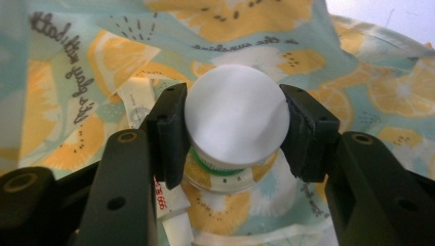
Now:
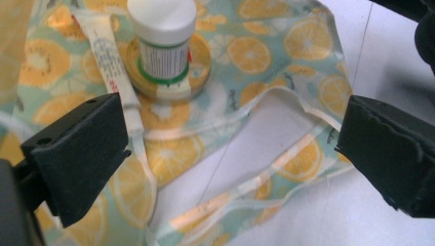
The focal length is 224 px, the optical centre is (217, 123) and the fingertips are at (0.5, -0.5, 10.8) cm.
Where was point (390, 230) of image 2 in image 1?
out of view
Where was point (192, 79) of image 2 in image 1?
[256, 167]
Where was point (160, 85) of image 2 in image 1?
[215, 177]
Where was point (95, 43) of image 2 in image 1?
[133, 114]
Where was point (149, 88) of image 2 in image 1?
[202, 178]
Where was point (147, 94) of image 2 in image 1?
[198, 186]
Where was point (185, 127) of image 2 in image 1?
[247, 236]
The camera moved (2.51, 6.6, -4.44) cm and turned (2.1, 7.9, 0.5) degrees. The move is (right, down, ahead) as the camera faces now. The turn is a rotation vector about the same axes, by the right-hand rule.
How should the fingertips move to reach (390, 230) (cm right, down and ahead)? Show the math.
In image 1: out of view, so can't triangulate
Depth ≈ 18.1 cm
Right of the camera ≈ 14.2 cm
Down from the camera ≈ 8.8 cm
From the fingertips = (right, down, depth) - fingertips = (14.2, 8.8, 18.1) - (0.5, -0.5, 10.8) = (13.7, 9.3, 7.3) cm
Between the fingers? no
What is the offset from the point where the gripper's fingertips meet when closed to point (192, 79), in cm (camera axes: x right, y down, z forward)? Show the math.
In image 1: (256, 167)
Lens distortion: small
Corrected for the turn = (256, 167) rotated by (-2.1, -7.9, -0.5) degrees = (225, 175)
Parallax in y = 175 - 79 = 96 px
Pixels from centre = 175 - 123 = 52 px
Depth = (focal length * move down - pixels from centre * move ahead) / parallax = (224 * 6.6 - 52 * (-4.44)) / 96 = (1478.4 - (-230.88)) / 96 = 1709.28 / 96 = 17.8 cm
Right of the camera = (x - centre x) * depth / focal length = (192 - 217) * 17.8 / 224 = -2.0 cm
Down from the camera = (y - centre y) * depth / focal length = (79 - 123) * 17.8 / 224 = -3.5 cm
From the fingertips = (right, down, depth) - fingertips = (-2.0, -3.5, 17.8) - (0.5, -0.5, 10.8) = (-2.5, -3.0, 7.0) cm
Between the fingers? no
